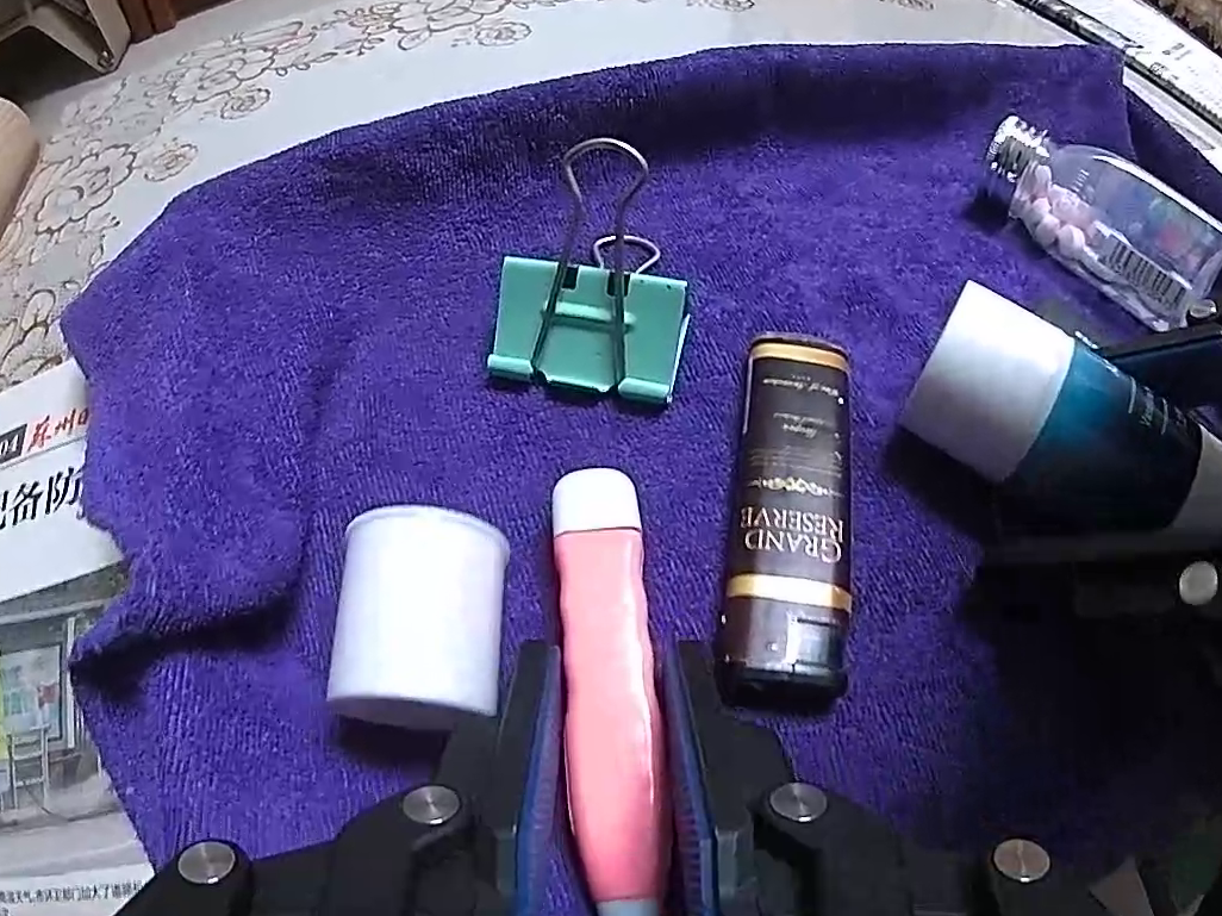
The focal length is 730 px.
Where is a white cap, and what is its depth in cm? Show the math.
Pixel: (591, 497)
Edge pixels: (552, 502), (637, 497)
Apparent size = sqrt((637 - 552)^2 + (502 - 497)^2) = 85 px
Real size ≈ 1.6 cm
Distance from the camera = focal length * real size / apparent size = 730 * 1.6 / 85 = 13.7 cm
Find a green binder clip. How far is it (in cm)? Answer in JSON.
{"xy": [591, 331], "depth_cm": 15.6}
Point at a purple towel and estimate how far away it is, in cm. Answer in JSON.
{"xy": [286, 347], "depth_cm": 15.5}
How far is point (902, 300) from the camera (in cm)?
17.8
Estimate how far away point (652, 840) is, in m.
0.104
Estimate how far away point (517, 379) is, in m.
0.163
